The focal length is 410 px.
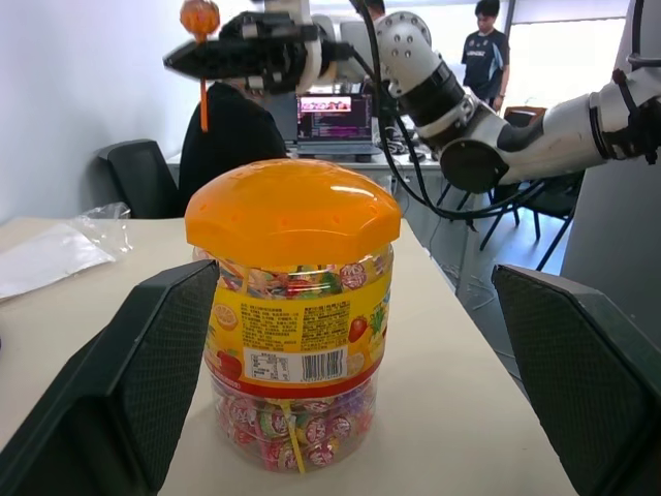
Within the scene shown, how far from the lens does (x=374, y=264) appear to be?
23.8 cm

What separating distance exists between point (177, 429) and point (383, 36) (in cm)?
36.9

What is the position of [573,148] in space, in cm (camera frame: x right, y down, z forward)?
(21.3, -8.8, 35.1)

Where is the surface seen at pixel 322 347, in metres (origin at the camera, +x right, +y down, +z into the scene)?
(-0.005, 0.058, 0.237)

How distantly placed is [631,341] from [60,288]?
60.5 cm

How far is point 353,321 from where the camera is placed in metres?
0.238

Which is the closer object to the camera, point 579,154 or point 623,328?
point 623,328

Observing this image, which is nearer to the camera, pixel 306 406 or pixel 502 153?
pixel 306 406

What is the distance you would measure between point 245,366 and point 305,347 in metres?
0.042

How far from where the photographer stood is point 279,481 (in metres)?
0.276

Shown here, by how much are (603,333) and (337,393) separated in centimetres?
20.8

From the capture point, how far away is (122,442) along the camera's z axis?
0.195 feet

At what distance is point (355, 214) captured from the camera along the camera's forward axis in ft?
0.753

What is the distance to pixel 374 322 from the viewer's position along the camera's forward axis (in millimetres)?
253

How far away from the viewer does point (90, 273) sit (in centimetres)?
55.7

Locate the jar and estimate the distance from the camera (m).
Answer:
(294, 311), 0.226 m

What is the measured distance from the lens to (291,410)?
0.846 feet

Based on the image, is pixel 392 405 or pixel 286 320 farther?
pixel 392 405
